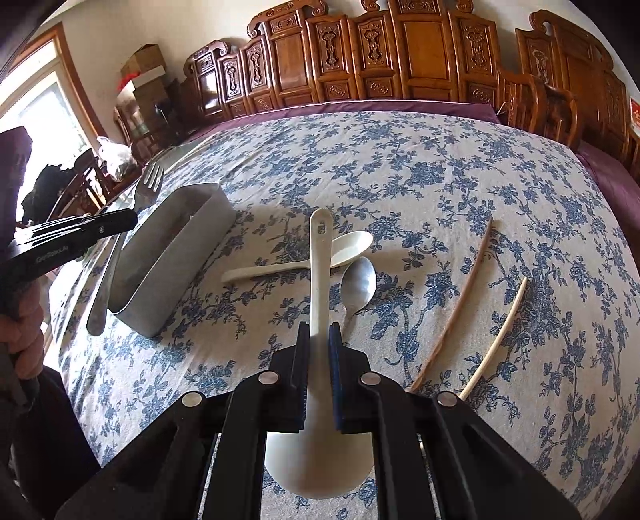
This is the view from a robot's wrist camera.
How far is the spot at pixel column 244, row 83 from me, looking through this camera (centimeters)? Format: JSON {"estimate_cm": 115.8}
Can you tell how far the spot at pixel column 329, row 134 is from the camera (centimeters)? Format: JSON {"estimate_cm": 43.3}
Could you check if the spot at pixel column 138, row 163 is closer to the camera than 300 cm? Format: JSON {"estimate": true}
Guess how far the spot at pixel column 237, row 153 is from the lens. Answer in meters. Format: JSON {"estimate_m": 0.493}
